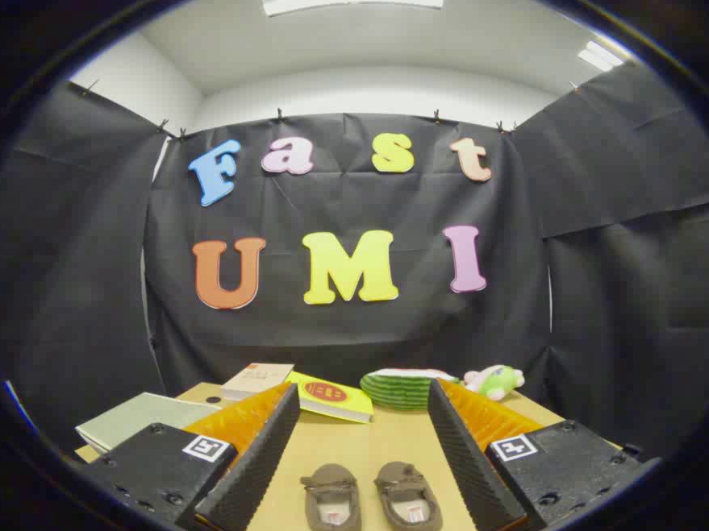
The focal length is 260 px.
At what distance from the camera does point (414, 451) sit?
1.386ft

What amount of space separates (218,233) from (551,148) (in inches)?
57.45

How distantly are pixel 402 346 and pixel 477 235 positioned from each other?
588 millimetres

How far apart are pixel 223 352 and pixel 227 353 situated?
0.063 ft

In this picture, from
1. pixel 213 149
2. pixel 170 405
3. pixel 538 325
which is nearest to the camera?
pixel 170 405

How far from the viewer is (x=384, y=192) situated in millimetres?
1022

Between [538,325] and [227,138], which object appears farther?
[227,138]

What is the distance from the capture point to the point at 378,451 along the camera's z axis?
0.438 m

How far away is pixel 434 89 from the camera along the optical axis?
1.094 metres

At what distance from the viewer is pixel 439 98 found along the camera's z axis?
3.539ft

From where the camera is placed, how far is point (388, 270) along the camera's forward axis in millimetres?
976

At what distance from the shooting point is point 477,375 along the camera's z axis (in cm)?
69.2

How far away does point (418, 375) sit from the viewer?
0.638 m

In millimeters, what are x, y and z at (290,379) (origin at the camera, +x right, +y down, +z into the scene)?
(-191, 383, 680)

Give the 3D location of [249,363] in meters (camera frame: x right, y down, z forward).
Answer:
(-0.415, 0.435, 0.890)

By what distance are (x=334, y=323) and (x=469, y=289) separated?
21.39 inches

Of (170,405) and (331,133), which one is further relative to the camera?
(331,133)
